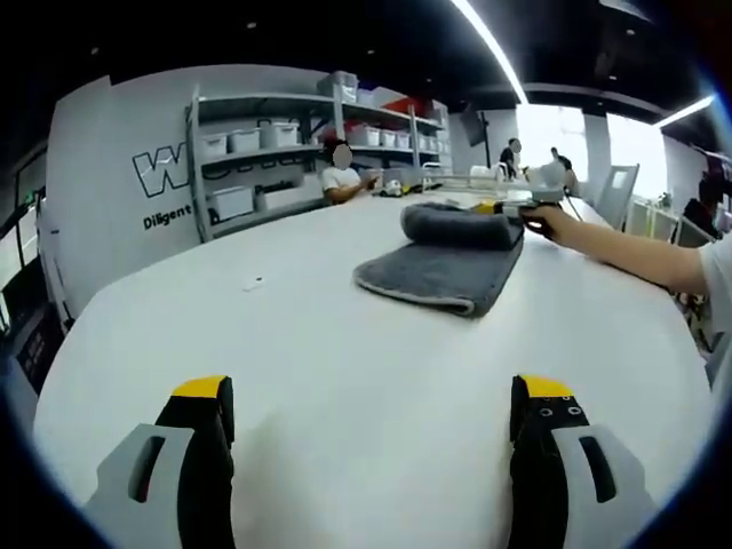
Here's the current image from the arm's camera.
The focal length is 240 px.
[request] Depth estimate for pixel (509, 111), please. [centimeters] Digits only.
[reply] 455.0
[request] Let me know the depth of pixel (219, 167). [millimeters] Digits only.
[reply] 1949
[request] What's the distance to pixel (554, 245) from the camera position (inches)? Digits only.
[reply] 14.1
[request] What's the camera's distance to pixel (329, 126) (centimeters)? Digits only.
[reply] 275.4
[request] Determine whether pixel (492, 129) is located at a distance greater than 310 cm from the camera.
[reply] yes
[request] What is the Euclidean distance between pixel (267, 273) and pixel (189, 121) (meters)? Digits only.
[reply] 2.429
